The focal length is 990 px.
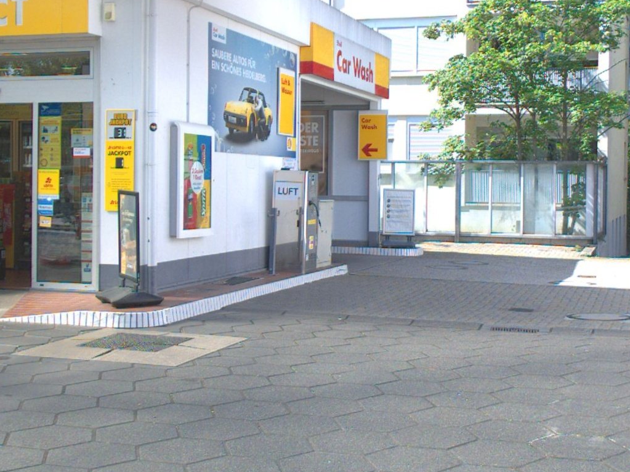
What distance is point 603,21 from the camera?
933 inches

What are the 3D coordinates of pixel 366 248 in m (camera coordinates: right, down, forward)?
(1.06, 0.25, 20.46)

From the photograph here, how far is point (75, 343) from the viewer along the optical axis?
8.99m

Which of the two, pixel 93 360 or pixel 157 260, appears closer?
pixel 93 360

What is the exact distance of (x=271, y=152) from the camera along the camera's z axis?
15.1m

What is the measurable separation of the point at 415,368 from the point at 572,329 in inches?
114

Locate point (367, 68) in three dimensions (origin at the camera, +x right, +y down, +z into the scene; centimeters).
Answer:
(102, -309, 1911)

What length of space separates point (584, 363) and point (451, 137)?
60.1 feet

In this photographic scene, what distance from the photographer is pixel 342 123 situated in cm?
2101

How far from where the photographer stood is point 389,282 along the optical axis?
48.9 feet

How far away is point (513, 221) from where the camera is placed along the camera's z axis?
2530 centimetres

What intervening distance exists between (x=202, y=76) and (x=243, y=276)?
2.78m

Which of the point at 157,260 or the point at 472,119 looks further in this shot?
the point at 472,119

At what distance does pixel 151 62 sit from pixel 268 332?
343 cm

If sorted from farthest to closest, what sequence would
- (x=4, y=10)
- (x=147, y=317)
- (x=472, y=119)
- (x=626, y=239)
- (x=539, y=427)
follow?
(x=626, y=239) → (x=472, y=119) → (x=4, y=10) → (x=147, y=317) → (x=539, y=427)

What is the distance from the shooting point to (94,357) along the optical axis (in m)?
8.53

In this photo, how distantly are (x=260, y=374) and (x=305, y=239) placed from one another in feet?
23.5

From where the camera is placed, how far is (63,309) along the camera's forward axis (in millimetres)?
10743

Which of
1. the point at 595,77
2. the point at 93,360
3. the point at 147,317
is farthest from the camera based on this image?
the point at 595,77

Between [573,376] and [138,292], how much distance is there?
491 cm

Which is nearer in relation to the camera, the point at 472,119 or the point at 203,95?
the point at 203,95

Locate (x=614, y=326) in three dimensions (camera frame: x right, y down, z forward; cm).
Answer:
(319, 92, 1050)

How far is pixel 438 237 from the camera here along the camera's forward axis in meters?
25.8
